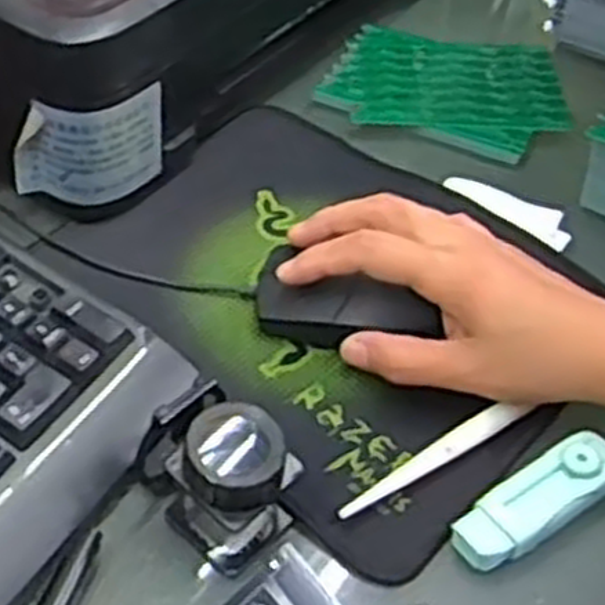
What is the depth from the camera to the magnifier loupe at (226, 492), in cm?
41.4
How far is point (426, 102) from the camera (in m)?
0.632
